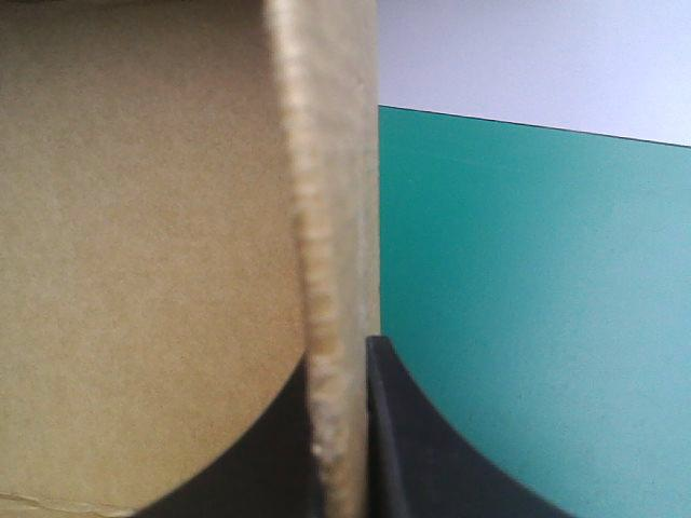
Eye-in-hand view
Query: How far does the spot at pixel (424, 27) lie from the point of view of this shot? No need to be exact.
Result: The depth is 0.66 m.
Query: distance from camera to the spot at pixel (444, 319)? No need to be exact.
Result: Roughly 0.46 m from the viewpoint.
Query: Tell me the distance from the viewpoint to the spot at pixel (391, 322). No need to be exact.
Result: The spot at pixel (391, 322) sits about 0.48 m away.
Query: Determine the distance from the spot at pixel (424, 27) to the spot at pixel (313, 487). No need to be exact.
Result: approx 0.66 m
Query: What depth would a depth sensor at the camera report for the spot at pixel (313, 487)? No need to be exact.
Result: The spot at pixel (313, 487) sits about 0.07 m away.
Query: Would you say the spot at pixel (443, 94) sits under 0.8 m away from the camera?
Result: Yes
